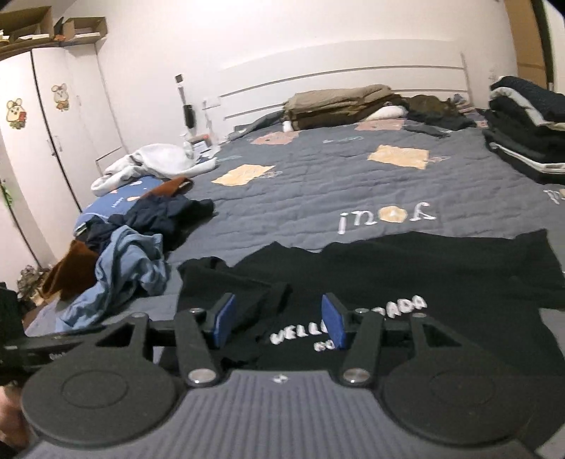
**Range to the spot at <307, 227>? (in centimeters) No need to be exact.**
52

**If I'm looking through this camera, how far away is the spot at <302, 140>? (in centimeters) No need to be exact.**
116

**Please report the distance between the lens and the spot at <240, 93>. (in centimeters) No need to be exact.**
164

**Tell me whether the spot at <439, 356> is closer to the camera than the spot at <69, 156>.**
yes

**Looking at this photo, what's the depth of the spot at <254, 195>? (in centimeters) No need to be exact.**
73

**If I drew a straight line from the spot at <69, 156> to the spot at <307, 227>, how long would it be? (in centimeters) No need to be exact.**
204

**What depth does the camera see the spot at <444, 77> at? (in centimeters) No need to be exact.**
125

